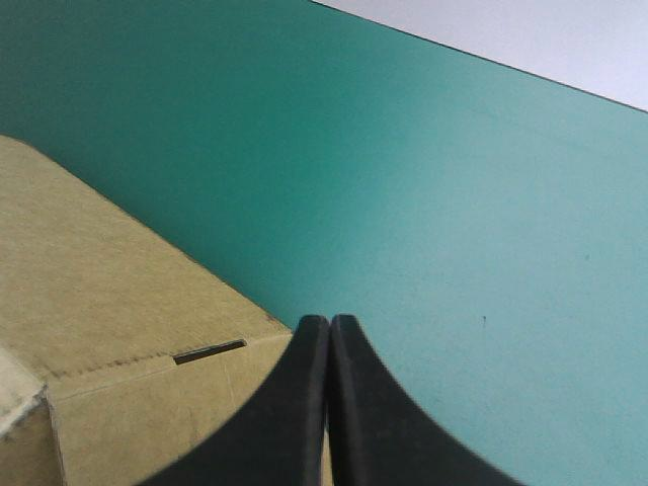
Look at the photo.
[INFO] the spot at (587, 173) depth value (centimetres): 38.7
[INFO] depth to the spot at (219, 181) (centimetres): 42.8
[INFO] spatial distance the spot at (475, 312) to the spot at (294, 402) (centimetres): 30.2
[INFO] closest between the spot at (475, 312) and the spot at (294, 402): spot at (294, 402)
[INFO] the spot at (528, 313) depth (centimetres): 35.3
[INFO] 3D distance between the spot at (587, 173) and the spot at (41, 95) (centimetres): 49.5
[INFO] measured depth of the spot at (578, 162) (centimetres): 39.1
[INFO] camera-to-spot at (41, 95) distance (centimetres): 49.0
